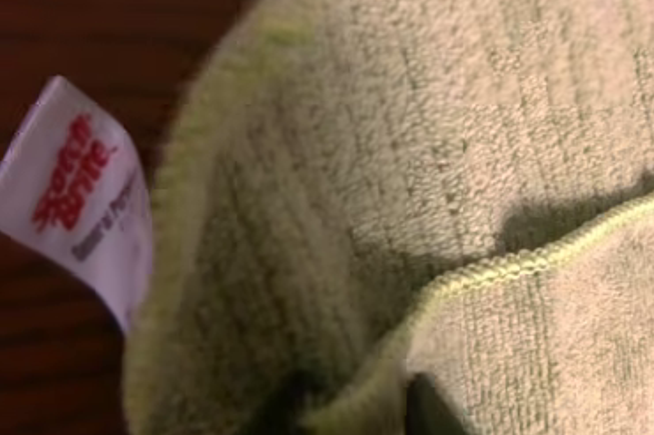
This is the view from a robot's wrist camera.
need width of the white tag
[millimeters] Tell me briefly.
It's about 25 millimeters across.

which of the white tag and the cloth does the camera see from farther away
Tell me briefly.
The cloth is more distant.

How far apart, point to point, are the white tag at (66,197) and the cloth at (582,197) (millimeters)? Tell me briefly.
It comes to 112 millimeters.

